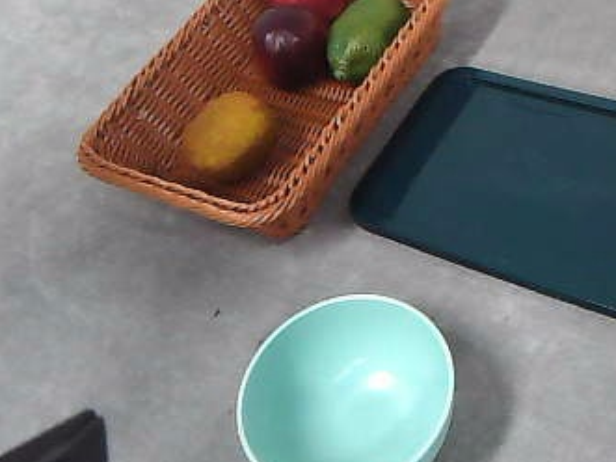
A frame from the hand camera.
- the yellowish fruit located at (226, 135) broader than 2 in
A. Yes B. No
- A. Yes
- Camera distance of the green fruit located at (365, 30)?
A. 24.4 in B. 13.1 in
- A. 24.4 in
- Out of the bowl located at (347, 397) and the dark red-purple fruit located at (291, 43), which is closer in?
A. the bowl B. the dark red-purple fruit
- A. the bowl
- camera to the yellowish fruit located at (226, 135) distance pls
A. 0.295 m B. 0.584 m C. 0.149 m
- B. 0.584 m
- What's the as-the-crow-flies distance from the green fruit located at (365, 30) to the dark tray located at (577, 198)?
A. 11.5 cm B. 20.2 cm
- B. 20.2 cm
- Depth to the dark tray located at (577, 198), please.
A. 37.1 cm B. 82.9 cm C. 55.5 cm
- C. 55.5 cm
